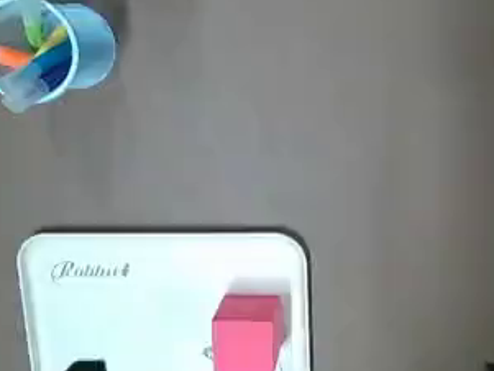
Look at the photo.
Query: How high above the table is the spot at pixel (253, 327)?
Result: 62 mm
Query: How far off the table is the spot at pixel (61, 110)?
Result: 0 mm
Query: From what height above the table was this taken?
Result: 627 mm
